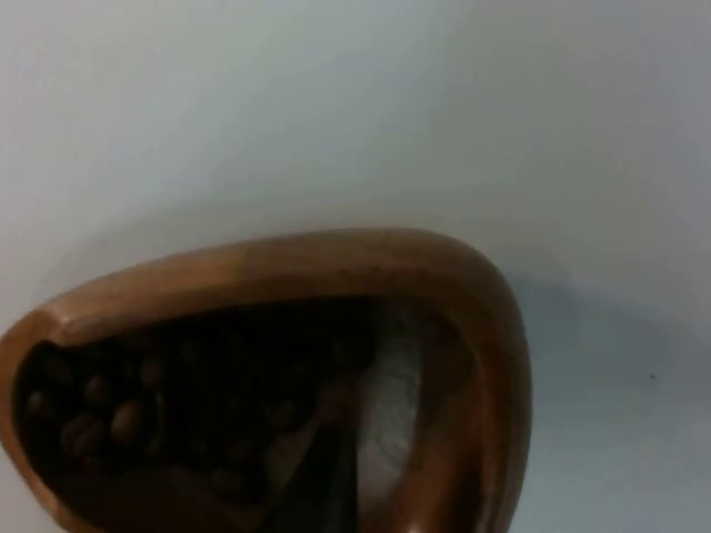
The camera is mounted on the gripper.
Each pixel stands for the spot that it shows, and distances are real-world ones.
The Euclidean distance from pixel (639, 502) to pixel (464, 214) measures three inches.
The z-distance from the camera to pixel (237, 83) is five inches.
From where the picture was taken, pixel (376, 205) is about five inches away.
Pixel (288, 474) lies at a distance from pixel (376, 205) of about two inches.
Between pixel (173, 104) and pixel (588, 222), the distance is three inches.
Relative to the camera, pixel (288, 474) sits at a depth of five inches.
